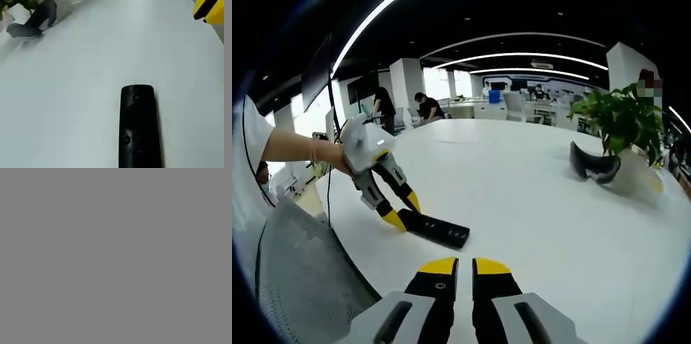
depth from camera for the remote at [138, 143]
[1] 0.11 m [2] 0.17 m [3] 0.28 m [4] 0.07 m
Answer:
[1]
depth from camera for the white table at [36, 115]
[1] 0.19 m [2] 0.05 m [3] 0.08 m [4] 0.12 m
Answer:
[1]
depth from camera for the spot at [182, 56]
[1] 0.22 m [2] 0.11 m [3] 0.06 m [4] 0.03 m
Answer:
[1]
depth from camera for the spot at [134, 45]
[1] 0.25 m [2] 0.42 m
Answer:
[1]
depth from camera for the spot at [174, 8]
[1] 0.60 m [2] 0.98 m [3] 0.23 m [4] 0.37 m
Answer:
[4]
depth from camera for the spot at [62, 55]
[1] 0.15 m [2] 0.28 m
Answer:
[2]
In this photo, does the spot at [21, 161] lie less than 0.09 m from the point the shot was taken from?
[1] Yes [2] No
Answer:
[2]
